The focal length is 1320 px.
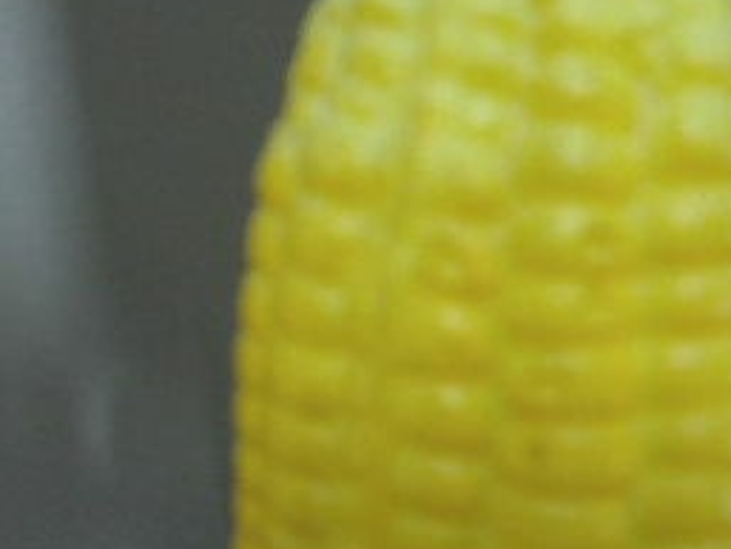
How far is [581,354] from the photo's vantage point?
0.098 m

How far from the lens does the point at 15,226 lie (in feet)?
0.458

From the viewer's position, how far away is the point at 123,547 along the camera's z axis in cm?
15.3

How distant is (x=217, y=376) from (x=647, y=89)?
0.067 meters

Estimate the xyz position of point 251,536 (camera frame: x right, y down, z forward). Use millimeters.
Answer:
(-10, 22, 113)

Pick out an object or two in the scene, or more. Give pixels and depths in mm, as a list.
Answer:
- corn (573, 405): 98 mm

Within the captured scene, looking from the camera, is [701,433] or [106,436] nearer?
[701,433]

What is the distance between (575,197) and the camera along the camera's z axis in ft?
0.317

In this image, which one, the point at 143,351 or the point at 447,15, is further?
the point at 143,351

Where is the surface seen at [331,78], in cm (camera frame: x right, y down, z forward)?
(-0.3, -1.6, 10.4)

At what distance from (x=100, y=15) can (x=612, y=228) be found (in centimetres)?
6.0

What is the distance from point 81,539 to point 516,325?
7.4cm

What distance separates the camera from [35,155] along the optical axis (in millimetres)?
136

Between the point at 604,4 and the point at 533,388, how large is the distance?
29 millimetres

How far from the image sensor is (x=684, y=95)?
0.097 metres

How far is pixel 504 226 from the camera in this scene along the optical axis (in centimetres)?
9.8

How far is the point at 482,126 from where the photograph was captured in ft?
0.321

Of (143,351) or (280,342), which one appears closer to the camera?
(280,342)
